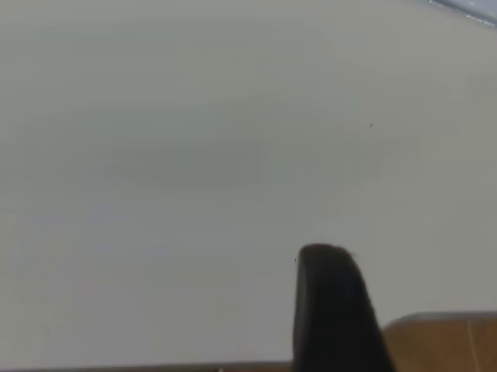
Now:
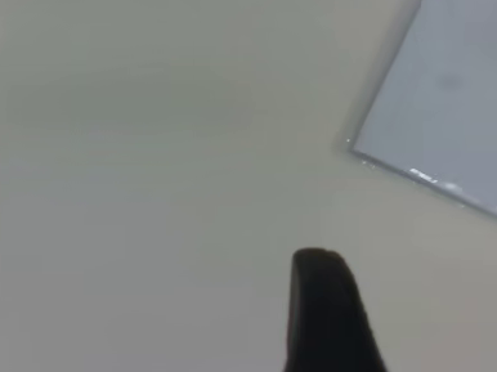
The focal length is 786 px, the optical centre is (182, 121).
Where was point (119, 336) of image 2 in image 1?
[124, 131]
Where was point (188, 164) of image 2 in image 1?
out of view
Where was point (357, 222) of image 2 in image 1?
[356, 30]
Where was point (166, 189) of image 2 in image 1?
[169, 5]
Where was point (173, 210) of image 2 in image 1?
[176, 23]
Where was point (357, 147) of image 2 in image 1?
out of view
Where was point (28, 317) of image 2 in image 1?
[36, 115]
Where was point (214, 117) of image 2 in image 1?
out of view
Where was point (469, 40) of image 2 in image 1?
out of view
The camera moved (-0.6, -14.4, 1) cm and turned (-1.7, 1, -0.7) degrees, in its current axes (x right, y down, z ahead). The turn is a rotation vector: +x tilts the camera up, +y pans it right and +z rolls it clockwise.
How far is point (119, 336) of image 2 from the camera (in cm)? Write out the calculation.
In image 1: (124, 131)
Lens distortion: small
Without the rotation = (124, 131) rotated by (1.7, -1, 0.7) degrees = (110, 107)
Shift in y = 107 − 336 = -229 px
Pixels from centre = 107 − 121 = -14 px
Depth = (focal length × move down − pixels from centre × move ahead) / shift = (786 × (-14.4) − (-14) × 1) / (-229) = (-11318.4 − (-14)) / (-229) = -11304.4 / (-229) = 49.4 cm
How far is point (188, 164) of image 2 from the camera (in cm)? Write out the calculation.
In image 1: out of view, so can't triangulate
Depth ≈ 54.4 cm
